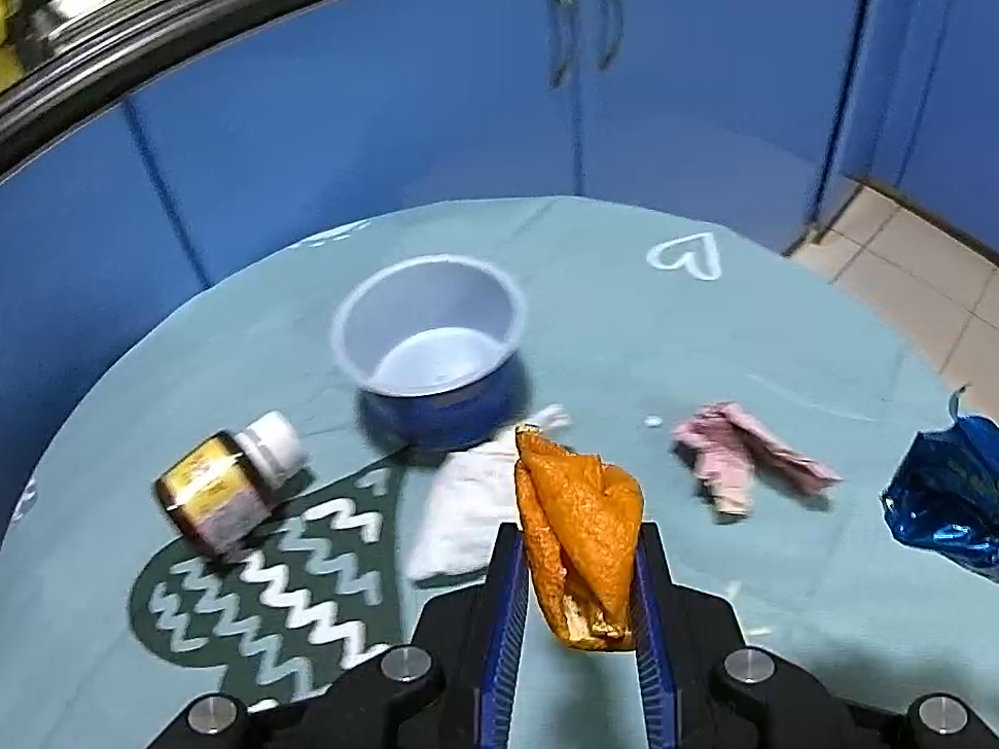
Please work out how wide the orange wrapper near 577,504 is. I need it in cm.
It measures about 2.0cm.
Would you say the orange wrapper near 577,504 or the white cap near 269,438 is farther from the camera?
The more distant is the white cap.
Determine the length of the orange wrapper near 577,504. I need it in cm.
Probably 3.6cm.
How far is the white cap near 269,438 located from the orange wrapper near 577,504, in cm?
roughly 19.4cm
